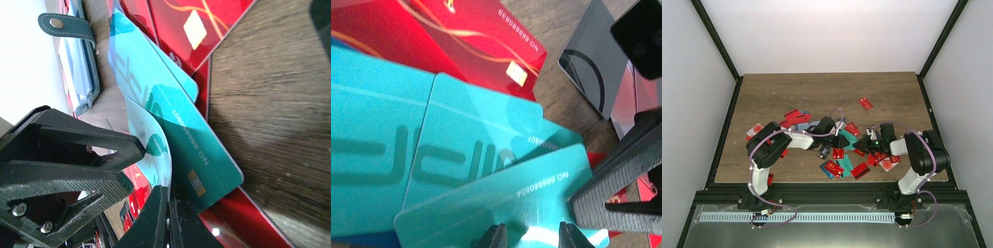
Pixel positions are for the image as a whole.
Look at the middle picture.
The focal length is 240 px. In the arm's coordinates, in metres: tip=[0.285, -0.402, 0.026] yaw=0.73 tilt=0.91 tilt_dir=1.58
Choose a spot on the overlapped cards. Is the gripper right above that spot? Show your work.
Overlapped cards: at (455, 31)
Where the gripper would land: (517, 236)
Error right in the picture ≈ -0.032 m
Error up in the picture ≈ 0.085 m
Picture right, in the arm's axes = (cos(yaw), sin(yaw)) = (cos(0.73), sin(0.73)) = (0.745, 0.667)
Picture up, in the arm's axes = (-sin(yaw), cos(yaw)) = (-0.667, 0.745)
Move = error right × picture right + error up × picture up = -0.032 × (0.745, 0.667) + 0.085 × (-0.667, 0.745) = (-0.081, 0.042) m
Target = tip + move = (0.285, -0.402) + (-0.081, 0.042) = (0.204, -0.360) m
Length of the move = √((-0.081)² + 0.042²) = 0.091 m
Lined up (within 0.02 m)? 0.091 ≥ 0.02, so no
